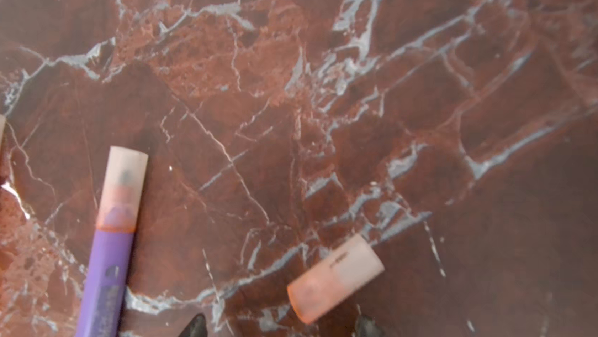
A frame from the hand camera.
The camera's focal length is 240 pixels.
Query: Measure longest side of the loose pen cap. Answer in inches. Format: JSON
Result: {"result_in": 1.5}
Query: Please estimate how far the capped purple pen @ [108, 269] lies from the loose pen cap @ [335, 278]. Answer in inches. Format: JSON
Result: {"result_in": 3.9}
